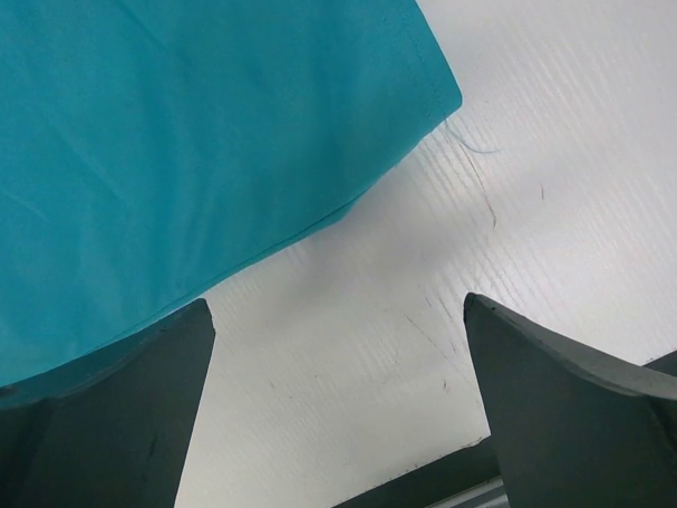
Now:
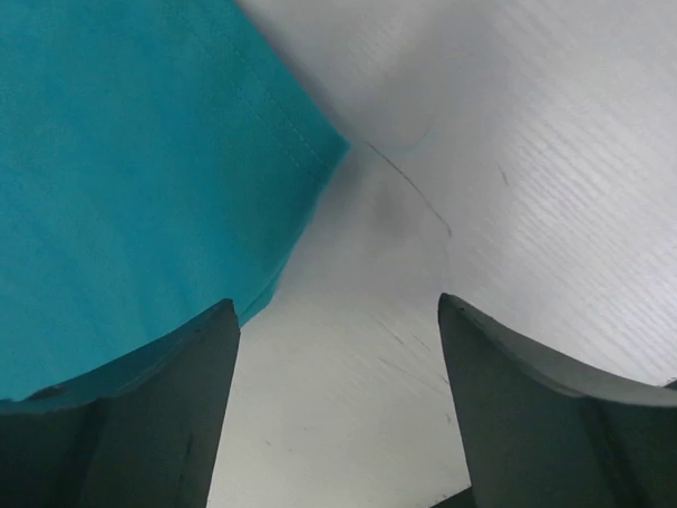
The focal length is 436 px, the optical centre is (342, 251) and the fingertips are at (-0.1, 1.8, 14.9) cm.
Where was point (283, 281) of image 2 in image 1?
[353, 209]
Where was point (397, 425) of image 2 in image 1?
[402, 384]
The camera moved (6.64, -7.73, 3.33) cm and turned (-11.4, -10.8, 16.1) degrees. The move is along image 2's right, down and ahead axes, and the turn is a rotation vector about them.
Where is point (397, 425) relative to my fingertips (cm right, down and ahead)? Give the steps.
Match in image 1: (402, 384)
Lens distortion: small
With the camera's turn undone = (402, 384) rotated by (11.4, 10.8, -16.1) degrees = (508, 265)
Parallax in y = 265 - 425 = -160 px
Pixels from centre = 265 - 251 = 14 px
Depth = (focal length · move down - pixels from centre · move ahead) / parallax = (436 · (-7.73) - 14 · 3.33) / (-160) = (-3370.28 - 46.62) / (-160) = -3416.9 / (-160) = 21.4 cm
Right of the camera = (x - centre x) · depth / focal length = (397 - 342) · 21.4 / 436 = 2.7 cm
Down from the camera = (y - centre y) · depth / focal length = (425 - 251) · 21.4 / 436 = 8.5 cm
From the fingertips = (right, down, depth) - fingertips = (2.7, 8.5, 21.4) - (-0.1, 1.8, 14.9) = (2.8, 6.7, 6.5) cm
If I closed now, would that point be between the fingertips? no
